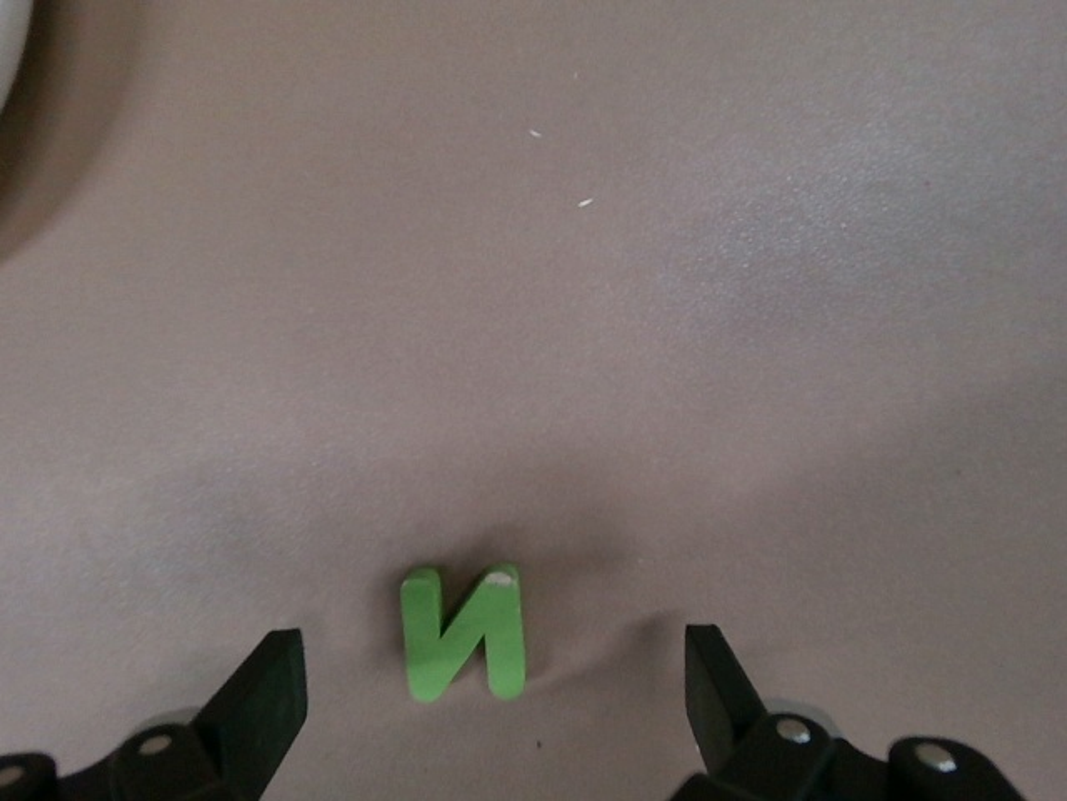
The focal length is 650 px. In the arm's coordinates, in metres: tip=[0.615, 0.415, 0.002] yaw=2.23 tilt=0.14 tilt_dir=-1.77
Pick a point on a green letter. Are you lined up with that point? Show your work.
Green letter: pixel (490, 616)
Where the gripper would land: (495, 638)
Gap right in the image ≈ 0.000 m
Gap up in the image ≈ 0.006 m
Image right, in the arm's axes = (cos(yaw), sin(yaw)) = (cos(2.23), sin(2.23)) = (-0.612, 0.790)
Image up, in the arm's axes = (-sin(yaw), cos(yaw)) = (-0.790, -0.612)
Move = gap right × image right + gap up × image up = 0.000 × (-0.612, 0.790) + 0.006 × (-0.790, -0.612) = (-0.005, -0.004) m
Goal = tip + move = (0.615, 0.415) + (-0.005, -0.004) = (0.610, 0.411) m
Length of the move = √((-0.005)² + (-0.004)²) = 0.006 m
Lined up (within 0.02 m)? 0.006 < 0.02, so yes
